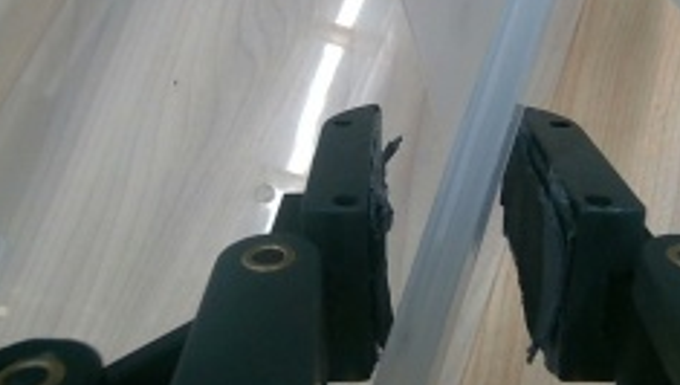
Q1. What is the true 3D distance from the spot at [470, 189] to the spot at [400, 18]?
A1. approx. 12.2 centimeters

Q2. I'd like to know the distance between the spot at [192, 15] and the spot at [614, 30].
A2. approx. 13.7 centimeters

Q3. Can you tell if the spot at [470, 189] is more than 10 centimeters away from the camera? (Y/N)
A3. N

Q4. Find the depth of the spot at [400, 18].
A4. approx. 19.5 centimeters

